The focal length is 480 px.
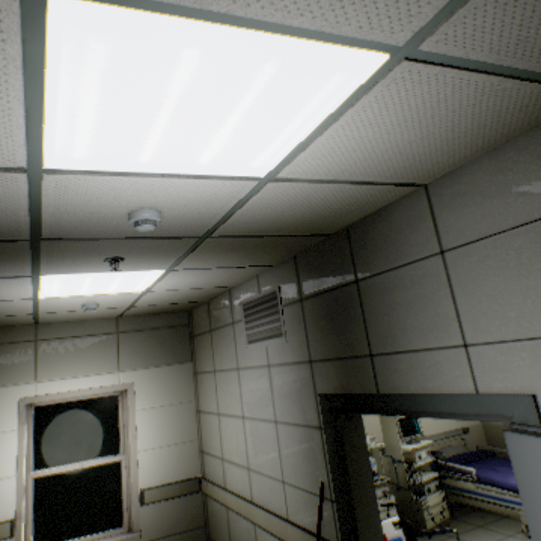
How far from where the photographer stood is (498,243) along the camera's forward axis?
232 cm

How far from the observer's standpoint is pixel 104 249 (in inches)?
122

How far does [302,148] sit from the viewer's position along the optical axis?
6.53ft

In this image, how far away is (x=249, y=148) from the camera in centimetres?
189

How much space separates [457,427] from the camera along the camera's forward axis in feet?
28.4

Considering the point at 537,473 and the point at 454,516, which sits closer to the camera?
the point at 537,473

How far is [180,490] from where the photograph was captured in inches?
259

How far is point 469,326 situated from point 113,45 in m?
2.14

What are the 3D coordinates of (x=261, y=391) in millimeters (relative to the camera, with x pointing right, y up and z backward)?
(-94, -1125, -4912)

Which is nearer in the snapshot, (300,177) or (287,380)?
(300,177)

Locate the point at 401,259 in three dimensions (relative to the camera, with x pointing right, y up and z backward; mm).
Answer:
(786, 85, -2940)

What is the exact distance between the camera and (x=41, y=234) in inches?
105

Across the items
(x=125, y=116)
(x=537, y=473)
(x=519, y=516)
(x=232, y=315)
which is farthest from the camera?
(x=519, y=516)

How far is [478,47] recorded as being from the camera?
54.9 inches

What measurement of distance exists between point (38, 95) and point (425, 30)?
1146 millimetres

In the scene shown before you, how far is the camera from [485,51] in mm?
1425

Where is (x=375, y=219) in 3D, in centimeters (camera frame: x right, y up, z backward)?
(68, 35, -313)

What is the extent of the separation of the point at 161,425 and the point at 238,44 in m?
6.18

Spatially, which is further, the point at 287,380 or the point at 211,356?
the point at 211,356

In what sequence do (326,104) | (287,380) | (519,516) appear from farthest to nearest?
(519,516), (287,380), (326,104)

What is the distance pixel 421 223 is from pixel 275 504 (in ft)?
10.5

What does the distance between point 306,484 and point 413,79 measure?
3.53 meters

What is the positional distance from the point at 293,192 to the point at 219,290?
10.2ft
